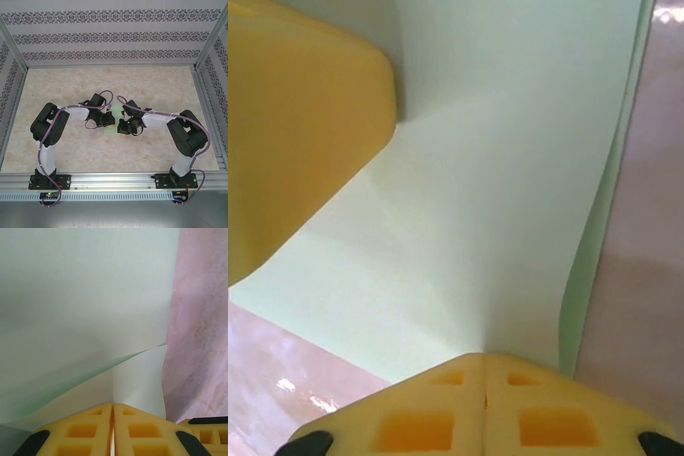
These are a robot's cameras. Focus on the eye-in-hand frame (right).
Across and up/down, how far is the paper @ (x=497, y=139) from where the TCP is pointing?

Right by 0.1 centimetres / up by 4.6 centimetres

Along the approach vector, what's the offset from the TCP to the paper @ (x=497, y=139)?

0.7 centimetres

